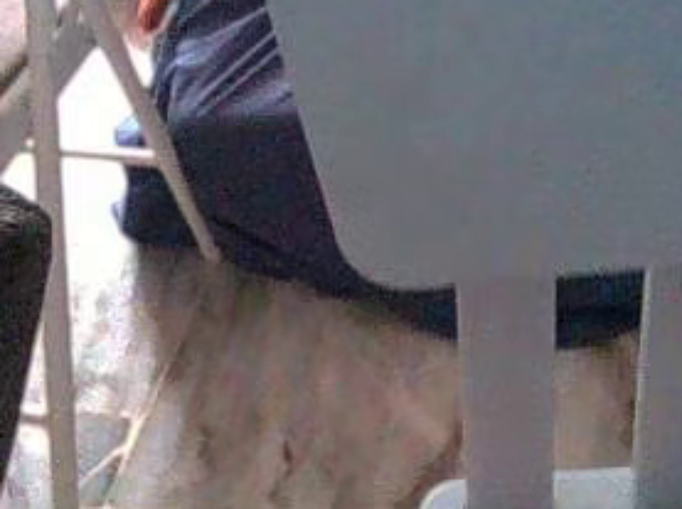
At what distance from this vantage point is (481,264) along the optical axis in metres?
0.46

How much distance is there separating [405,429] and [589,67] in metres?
0.60

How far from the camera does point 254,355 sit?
40.01 inches

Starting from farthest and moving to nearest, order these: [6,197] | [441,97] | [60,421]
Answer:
1. [60,421]
2. [441,97]
3. [6,197]

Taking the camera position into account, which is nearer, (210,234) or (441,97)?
(441,97)

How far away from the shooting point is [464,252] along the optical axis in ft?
1.48

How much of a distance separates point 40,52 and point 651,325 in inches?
17.88

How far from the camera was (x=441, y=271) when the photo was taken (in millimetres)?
459

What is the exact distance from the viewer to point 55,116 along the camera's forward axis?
71.9 centimetres

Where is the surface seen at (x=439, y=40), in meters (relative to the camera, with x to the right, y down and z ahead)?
(0.039, -0.084, 0.389)

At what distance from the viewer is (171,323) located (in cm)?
105.3

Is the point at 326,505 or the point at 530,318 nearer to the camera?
the point at 530,318

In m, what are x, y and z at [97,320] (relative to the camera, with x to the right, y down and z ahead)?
(-0.260, 0.071, 1.065)

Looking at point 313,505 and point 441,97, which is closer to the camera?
point 441,97

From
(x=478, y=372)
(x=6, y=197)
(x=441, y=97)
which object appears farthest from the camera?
(x=478, y=372)

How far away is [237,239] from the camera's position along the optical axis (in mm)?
1026

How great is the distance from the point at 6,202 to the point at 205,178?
87.5 cm

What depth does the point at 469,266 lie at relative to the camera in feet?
1.50

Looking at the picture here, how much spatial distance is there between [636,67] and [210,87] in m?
0.60

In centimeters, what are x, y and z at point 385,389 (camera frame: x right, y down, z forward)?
(4.2, 13.0, 97.7)

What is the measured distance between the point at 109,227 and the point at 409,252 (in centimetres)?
76.2

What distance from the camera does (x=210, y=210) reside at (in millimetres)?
985

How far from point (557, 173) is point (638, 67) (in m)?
0.06
